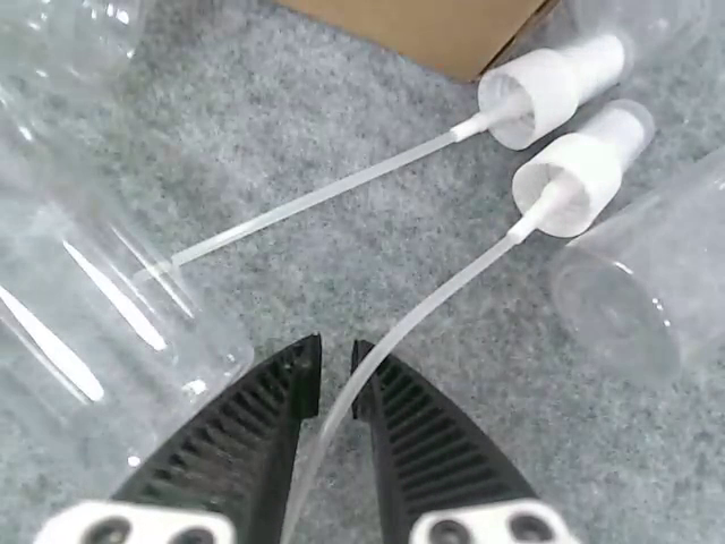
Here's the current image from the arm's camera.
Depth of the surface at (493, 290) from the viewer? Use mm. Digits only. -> 148
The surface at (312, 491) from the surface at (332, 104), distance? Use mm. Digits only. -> 106
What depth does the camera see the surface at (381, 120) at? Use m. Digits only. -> 0.148
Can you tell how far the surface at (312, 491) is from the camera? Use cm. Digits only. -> 13.8
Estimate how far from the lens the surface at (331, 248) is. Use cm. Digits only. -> 14.2
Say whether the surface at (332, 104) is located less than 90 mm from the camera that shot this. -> no
